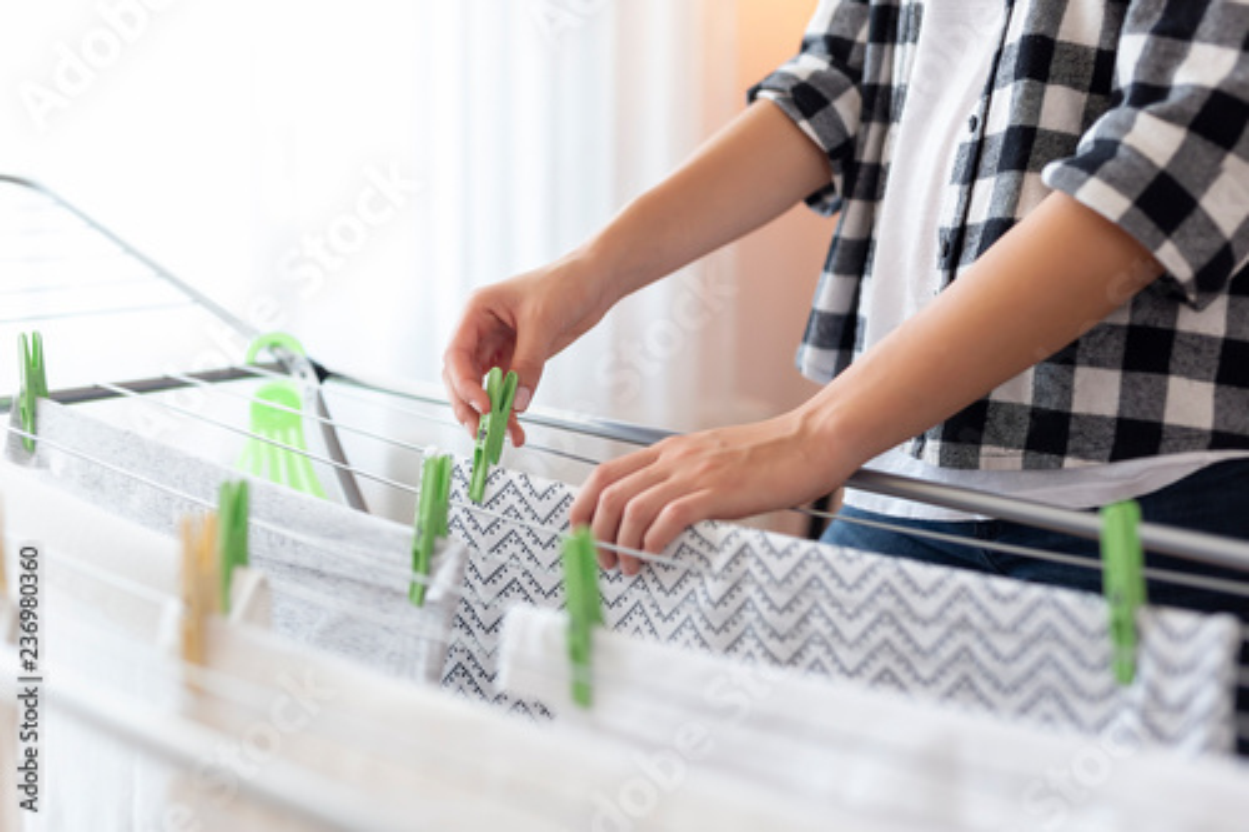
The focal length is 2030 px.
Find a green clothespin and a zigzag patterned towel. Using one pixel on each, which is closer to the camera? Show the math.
Green clothespin: pixel (1122, 583), depth ≈ 107.8 cm
Zigzag patterned towel: pixel (855, 625), depth ≈ 120.0 cm
Depths: 107.8 < 120.0
Closer to the camera: green clothespin
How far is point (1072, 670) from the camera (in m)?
1.119
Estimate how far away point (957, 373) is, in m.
1.318
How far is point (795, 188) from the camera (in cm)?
171.3
